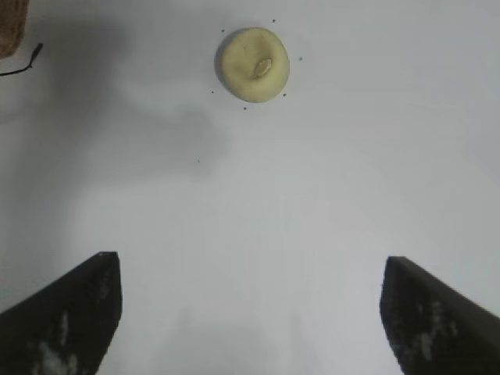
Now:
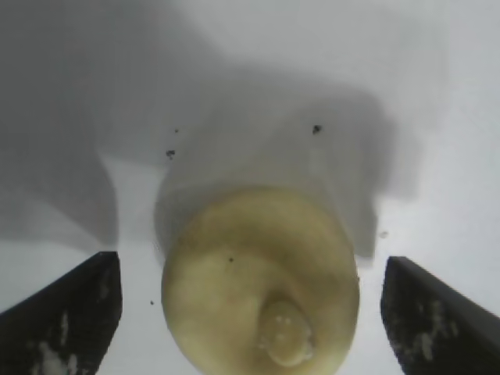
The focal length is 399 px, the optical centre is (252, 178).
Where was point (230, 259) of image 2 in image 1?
[244, 47]
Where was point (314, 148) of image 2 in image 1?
[272, 30]
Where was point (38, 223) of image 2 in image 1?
[176, 59]
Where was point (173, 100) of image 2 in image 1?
[226, 15]
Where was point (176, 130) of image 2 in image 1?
[226, 26]
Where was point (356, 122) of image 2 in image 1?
[286, 21]
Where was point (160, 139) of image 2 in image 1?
[221, 28]
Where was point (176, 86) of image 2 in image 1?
[227, 10]
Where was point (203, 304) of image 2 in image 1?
[235, 60]
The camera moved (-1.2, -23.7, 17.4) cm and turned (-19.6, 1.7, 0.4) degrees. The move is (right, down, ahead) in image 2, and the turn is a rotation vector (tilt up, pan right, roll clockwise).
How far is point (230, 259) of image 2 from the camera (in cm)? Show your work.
Match in image 1: (244, 47)
Lens distortion: small
With the camera's turn undone = (244, 47) rotated by (19.6, -1.7, -0.4) degrees = (228, -131)
Shift in y = -131 − 259 = -390 px
Pixels from centre = -131 − 178 = -309 px
Depth = (focal length × move down − pixels from centre × move ahead) ÷ shift = (399 × (-23.7) − (-309) × 17.4) ÷ (-390) = (-9456.3 − (-5376.6)) ÷ (-390) = -4079.7 ÷ (-390) = 10.5 cm
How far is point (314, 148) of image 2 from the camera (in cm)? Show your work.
Match in image 1: (272, 30)
Lens distortion: small
With the camera's turn undone = (272, 30) rotated by (19.6, -1.7, -0.4) degrees = (261, -156)
Shift in y = -156 − 148 = -304 px
Pixels from centre = -156 − 178 = -334 px
Depth = (focal length × move down − pixels from centre × move ahead) ÷ shift = (399 × (-23.7) − (-334) × 17.4) ÷ (-304) = (-9456.3 − (-5811.6)) ÷ (-304) = -3644.7 ÷ (-304) = 12.0 cm
